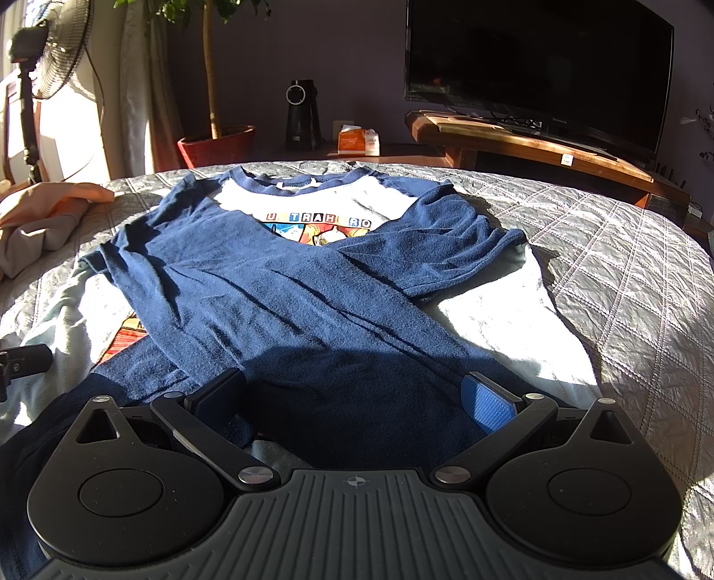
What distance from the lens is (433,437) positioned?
0.416 feet

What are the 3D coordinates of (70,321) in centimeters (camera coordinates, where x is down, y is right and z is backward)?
(1.6, -20.8, -17.6)

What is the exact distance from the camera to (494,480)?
0.051m

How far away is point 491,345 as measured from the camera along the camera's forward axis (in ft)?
0.570

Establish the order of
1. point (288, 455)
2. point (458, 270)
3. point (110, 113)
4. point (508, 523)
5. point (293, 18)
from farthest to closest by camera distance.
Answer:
point (293, 18) → point (110, 113) → point (458, 270) → point (288, 455) → point (508, 523)

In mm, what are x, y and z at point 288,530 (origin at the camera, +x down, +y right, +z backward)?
(35, -10, -41)

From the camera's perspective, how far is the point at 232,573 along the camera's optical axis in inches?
1.29

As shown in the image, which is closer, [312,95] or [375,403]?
[375,403]

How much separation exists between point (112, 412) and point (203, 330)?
0.340 ft

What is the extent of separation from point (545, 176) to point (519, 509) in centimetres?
103.9

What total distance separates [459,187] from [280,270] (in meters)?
0.271

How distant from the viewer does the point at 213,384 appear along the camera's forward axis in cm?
11.1

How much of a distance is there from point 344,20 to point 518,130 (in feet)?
2.361

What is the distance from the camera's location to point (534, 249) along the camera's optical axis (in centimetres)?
26.8

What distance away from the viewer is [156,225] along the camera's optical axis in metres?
0.290

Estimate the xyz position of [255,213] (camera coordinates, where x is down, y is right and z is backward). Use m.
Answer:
(-0.079, -0.092, -0.290)

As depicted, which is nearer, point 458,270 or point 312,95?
point 458,270

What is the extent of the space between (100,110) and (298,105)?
2.240 feet

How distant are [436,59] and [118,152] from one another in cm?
107.2

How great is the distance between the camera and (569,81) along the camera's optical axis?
0.732 metres

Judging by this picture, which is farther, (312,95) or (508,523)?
(312,95)

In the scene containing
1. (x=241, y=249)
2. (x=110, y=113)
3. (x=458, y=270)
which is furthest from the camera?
(x=110, y=113)

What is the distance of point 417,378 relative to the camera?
0.492 feet
